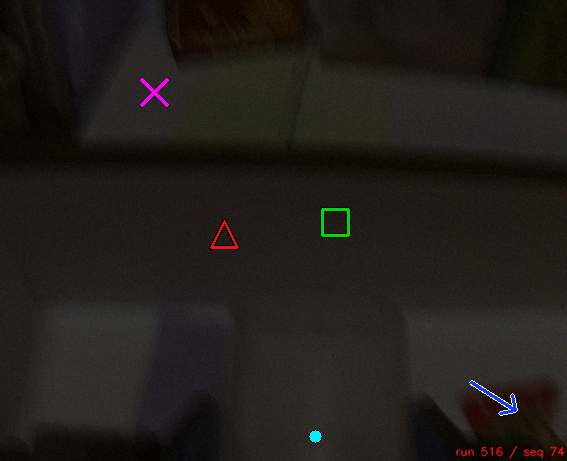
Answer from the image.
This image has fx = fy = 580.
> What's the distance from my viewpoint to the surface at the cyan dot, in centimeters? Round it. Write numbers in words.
twelve centimetres
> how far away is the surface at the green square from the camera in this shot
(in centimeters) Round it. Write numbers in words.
twenty-four centimetres
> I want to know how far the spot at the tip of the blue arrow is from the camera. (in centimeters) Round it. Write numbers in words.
twenty-five centimetres
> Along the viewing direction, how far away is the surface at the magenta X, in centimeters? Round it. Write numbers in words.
forty-one centimetres
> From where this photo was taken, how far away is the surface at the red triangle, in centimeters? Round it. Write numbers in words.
twenty-five centimetres
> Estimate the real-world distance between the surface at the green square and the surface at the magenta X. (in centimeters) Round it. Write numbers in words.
twenty-three centimetres
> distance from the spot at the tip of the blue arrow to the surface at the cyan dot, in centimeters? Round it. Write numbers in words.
seventeen centimetres
